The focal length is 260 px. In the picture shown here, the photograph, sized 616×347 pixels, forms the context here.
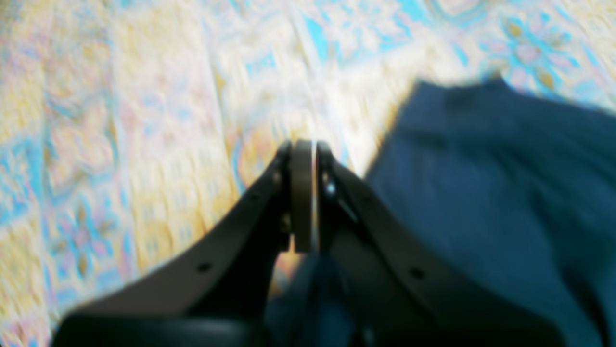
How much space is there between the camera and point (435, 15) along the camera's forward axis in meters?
0.200

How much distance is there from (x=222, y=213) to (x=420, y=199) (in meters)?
0.140

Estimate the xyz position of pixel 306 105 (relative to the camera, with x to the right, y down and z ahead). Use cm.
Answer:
(-0.1, -5.3, 20.4)

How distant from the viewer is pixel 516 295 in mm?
142

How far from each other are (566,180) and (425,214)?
77mm

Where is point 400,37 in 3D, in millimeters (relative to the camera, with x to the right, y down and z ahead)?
(71, -105, 202)

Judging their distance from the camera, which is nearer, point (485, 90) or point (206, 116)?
point (485, 90)

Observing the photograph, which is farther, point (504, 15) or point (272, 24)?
point (272, 24)

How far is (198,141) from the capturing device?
0.703ft

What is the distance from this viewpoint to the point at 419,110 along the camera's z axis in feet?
0.611

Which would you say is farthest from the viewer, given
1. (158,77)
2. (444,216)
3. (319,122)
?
(158,77)

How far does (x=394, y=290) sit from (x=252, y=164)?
0.161 metres

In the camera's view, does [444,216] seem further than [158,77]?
No

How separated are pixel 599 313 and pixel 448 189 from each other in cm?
9.3

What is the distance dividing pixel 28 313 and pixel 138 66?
0.226m

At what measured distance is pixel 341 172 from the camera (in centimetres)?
9.6

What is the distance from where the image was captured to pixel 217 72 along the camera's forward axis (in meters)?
0.226

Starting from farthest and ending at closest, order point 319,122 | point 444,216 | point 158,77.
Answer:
point 158,77 > point 319,122 > point 444,216

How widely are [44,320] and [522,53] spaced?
409 mm

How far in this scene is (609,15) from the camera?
6.85 inches

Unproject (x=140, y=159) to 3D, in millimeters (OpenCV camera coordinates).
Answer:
(-141, -13, 221)

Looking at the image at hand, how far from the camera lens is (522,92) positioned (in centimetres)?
17.5

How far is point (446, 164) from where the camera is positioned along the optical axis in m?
0.174
